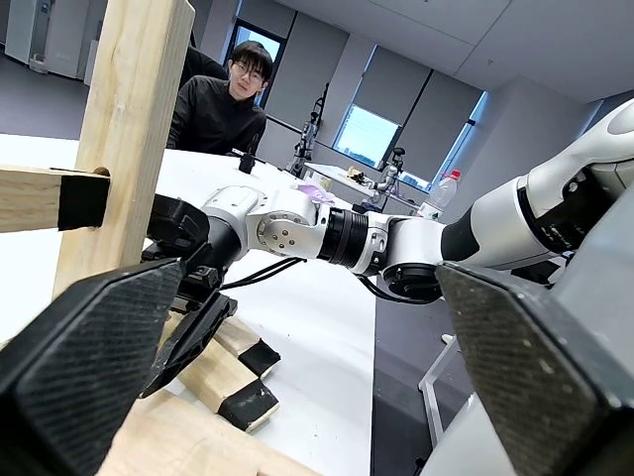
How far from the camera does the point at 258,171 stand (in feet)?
3.932

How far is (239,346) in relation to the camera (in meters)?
0.279

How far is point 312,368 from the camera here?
1.049 feet

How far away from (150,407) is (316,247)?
0.612ft

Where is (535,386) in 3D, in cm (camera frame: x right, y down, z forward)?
(3.9, 2.4, 5.4)

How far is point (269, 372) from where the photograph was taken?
290 millimetres

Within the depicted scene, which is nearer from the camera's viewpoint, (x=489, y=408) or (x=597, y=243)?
(x=489, y=408)

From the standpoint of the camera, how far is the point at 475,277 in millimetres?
75

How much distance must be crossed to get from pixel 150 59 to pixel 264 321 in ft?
0.905

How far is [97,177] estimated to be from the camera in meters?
0.140

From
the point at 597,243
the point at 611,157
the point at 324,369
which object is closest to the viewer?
the point at 597,243

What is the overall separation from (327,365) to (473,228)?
20.6 centimetres

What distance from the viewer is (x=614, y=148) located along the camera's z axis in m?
0.192

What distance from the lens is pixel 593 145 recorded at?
20.4 centimetres

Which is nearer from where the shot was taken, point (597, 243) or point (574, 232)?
point (597, 243)

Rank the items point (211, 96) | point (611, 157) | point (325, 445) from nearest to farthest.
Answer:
1. point (611, 157)
2. point (325, 445)
3. point (211, 96)

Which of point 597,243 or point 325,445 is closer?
point 597,243

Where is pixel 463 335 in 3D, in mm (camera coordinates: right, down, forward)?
(39, 22, 81)

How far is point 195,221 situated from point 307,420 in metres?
0.191

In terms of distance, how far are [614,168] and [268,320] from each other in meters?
0.330

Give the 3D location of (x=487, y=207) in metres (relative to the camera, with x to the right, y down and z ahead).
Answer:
(0.149, -0.040, 0.262)

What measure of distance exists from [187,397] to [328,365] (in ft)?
0.508

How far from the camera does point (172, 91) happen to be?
0.148m
